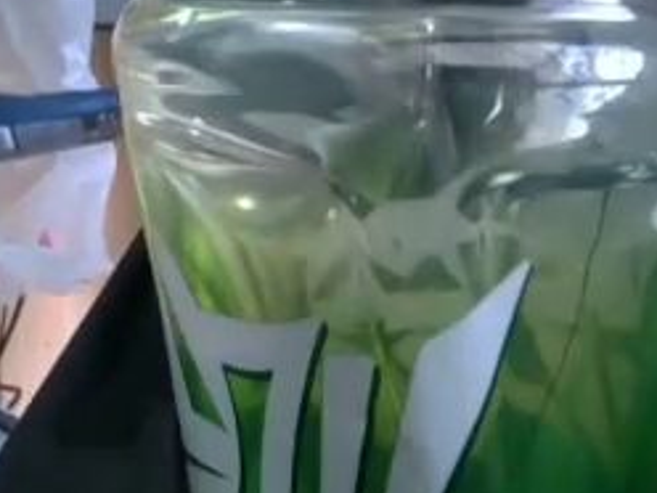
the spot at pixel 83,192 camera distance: 74.1 cm
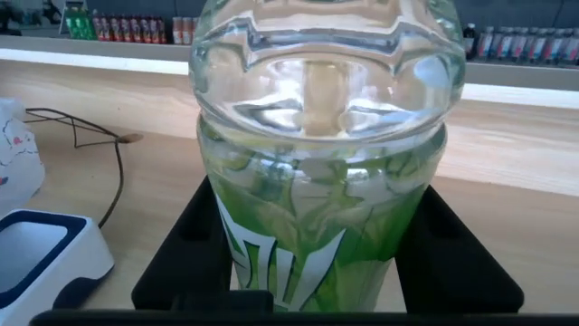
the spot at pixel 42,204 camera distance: 42.1 cm
